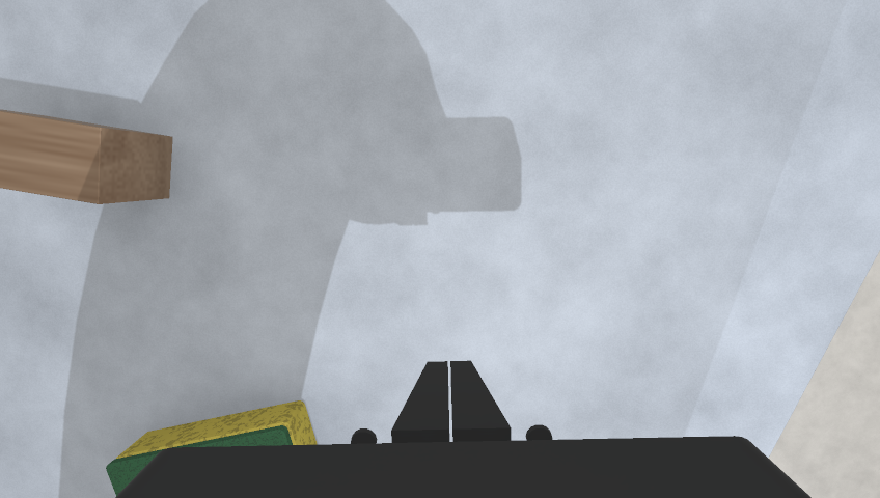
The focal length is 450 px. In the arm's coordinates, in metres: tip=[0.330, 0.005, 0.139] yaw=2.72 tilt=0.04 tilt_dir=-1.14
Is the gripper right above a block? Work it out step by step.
Block: pixel (82, 160)
Going straight down, the gripper lands at: (453, 282)
Offset right in the image ~ -0.159 m
Offset up in the image ~ 0.070 m
Image right, in the arm's axes = (cos(yaw), sin(yaw)) = (cos(2.72), sin(2.72)) = (-0.912, 0.409)
Image up, in the arm's axes = (-sin(yaw), cos(yaw)) = (-0.409, -0.912)
Move = offset right * image right + offset up * image up = -0.159 * (-0.912, 0.409) + 0.070 * (-0.409, -0.912) = (0.116, -0.129) m
Goal = tip + move = (0.330, 0.005) + (0.116, -0.129) = (0.446, -0.124) m
Length of the move = sqrt(0.116**2 + (-0.129)**2) = 0.173 m
Lined up (within 0.02 m)? 0.173 >= 0.02, so no
